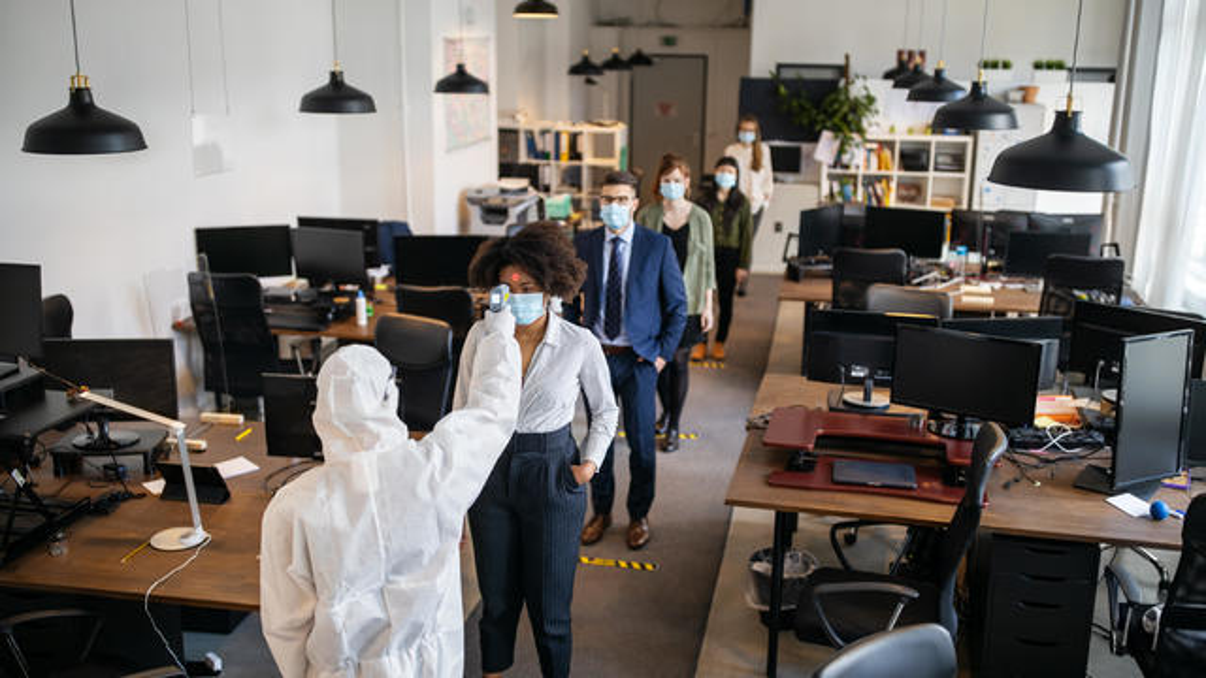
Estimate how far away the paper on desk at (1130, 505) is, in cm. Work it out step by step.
Opposite edges: (1108, 497), (1149, 516)
Actual span ≈ 16.8 cm
Apparent span = √((1149 − 1108)² + (516 − 497)²) = 45 px
Focal length ≈ 1010 px
Distance = focal length × actual span ÷ apparent span = 1010 × 16.8 ÷ 45 = 377.1 cm
